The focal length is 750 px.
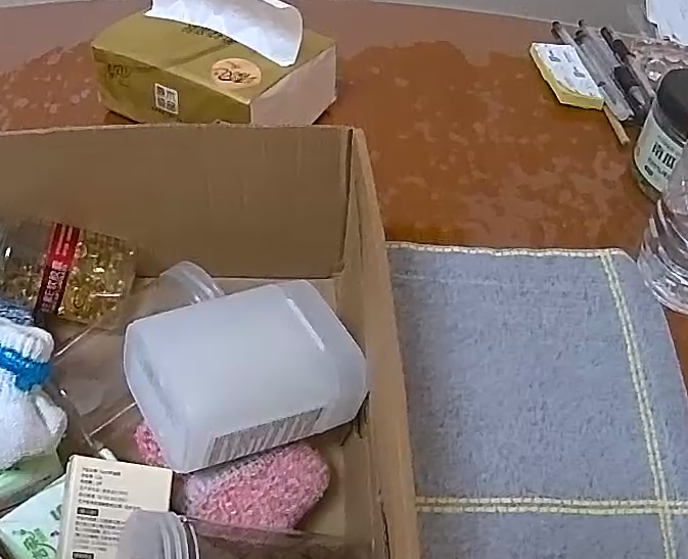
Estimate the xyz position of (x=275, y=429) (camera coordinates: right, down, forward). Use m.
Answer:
(-0.026, 0.058, 0.292)

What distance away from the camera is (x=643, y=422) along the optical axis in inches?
14.74

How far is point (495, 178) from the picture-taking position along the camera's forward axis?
0.490 meters

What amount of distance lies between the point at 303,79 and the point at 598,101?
0.234 meters

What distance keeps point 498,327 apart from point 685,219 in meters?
0.124

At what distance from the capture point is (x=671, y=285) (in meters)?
0.422

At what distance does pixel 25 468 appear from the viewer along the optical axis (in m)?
0.308

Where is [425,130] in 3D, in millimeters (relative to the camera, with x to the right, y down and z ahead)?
(57, -103, 516)

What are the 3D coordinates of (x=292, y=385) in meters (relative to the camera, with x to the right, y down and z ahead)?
(-0.020, 0.041, 0.292)

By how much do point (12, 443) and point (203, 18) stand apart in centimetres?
30.0

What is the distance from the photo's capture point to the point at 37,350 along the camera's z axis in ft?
0.931

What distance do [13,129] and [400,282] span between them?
11.45 inches

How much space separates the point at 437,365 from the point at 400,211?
11.3 cm

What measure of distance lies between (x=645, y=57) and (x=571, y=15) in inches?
25.43

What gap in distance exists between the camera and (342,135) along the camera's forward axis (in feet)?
1.115

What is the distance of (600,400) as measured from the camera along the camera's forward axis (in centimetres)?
38.1

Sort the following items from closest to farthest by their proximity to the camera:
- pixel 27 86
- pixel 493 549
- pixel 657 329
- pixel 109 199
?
pixel 493 549
pixel 109 199
pixel 657 329
pixel 27 86

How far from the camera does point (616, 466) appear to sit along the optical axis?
14.06 inches

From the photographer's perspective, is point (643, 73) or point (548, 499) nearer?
point (548, 499)

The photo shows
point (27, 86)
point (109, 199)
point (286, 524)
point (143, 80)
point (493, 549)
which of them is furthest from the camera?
point (27, 86)

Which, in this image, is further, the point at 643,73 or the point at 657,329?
the point at 643,73

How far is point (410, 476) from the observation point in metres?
0.230

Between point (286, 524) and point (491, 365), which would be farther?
point (491, 365)
